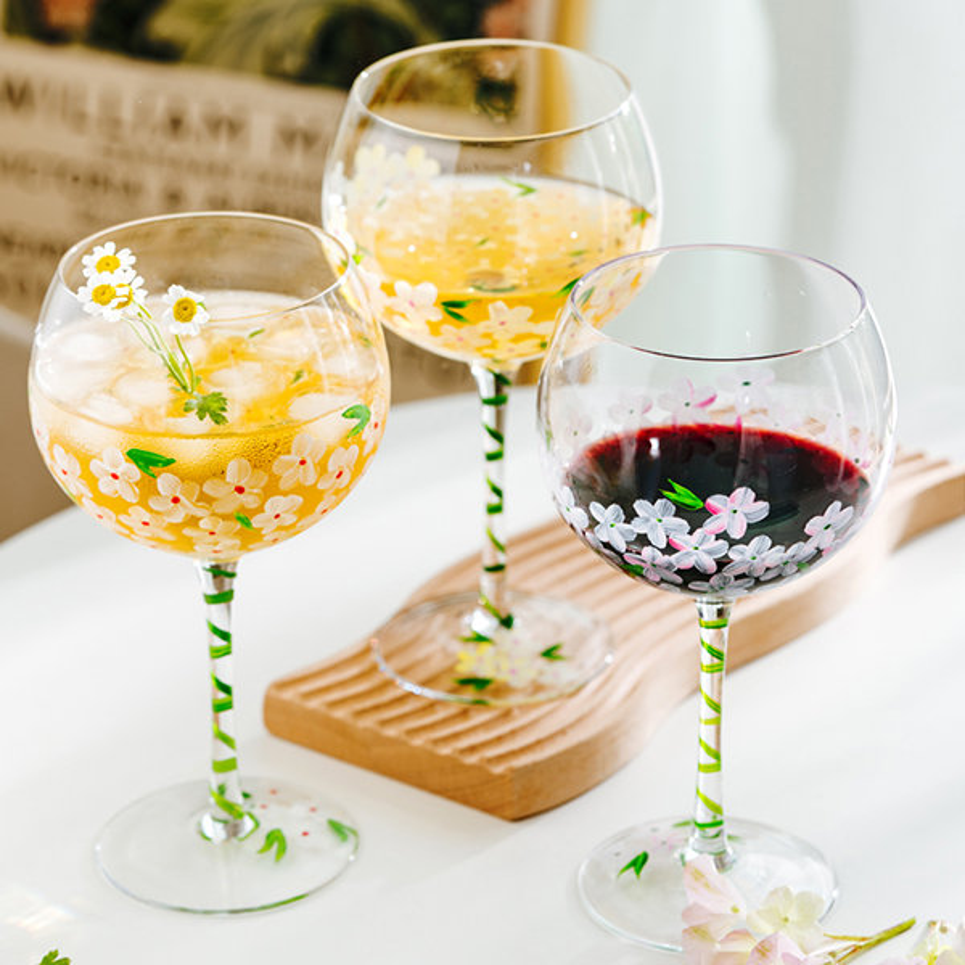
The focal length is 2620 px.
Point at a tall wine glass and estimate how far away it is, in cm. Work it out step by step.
Position in the image: (209, 478)
Opposite edges: (205, 213), (229, 907)
Apparent size = sqrt((229 - 205)**2 + (907 - 213)**2) = 694 px
Real size ~ 21.1 cm
Depth = focal length * real size / apparent size = 2620 * 21.1 / 694 = 79.7 cm
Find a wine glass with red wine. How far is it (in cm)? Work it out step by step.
Position in the image: (713, 496)
Opposite edges: (679, 944), (722, 245)
Apparent size = sqrt((722 - 679)**2 + (944 - 245)**2) = 700 px
Real size ~ 20.4 cm
Depth = focal length * real size / apparent size = 2620 * 20.4 / 700 = 76.4 cm
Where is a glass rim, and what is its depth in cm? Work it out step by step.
Position in the image: (727, 248)
Opposite edges: (570, 293), (869, 306)
Apparent size = sqrt((869 - 570)**2 + (306 - 293)**2) = 299 px
Real size ~ 8.7 cm
Depth = focal length * real size / apparent size = 2620 * 8.7 / 299 = 76.2 cm
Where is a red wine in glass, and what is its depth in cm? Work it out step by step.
Position in the image: (713, 505)
Opposite edges: (571, 502), (864, 505)
Apparent size = sqrt((864 - 571)**2 + (505 - 502)**2) = 293 px
Real size ~ 8.4 cm
Depth = focal length * real size / apparent size = 2620 * 8.4 / 293 = 75.1 cm
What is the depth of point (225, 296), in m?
0.843
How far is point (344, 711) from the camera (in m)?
0.900
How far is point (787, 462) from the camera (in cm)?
75.2
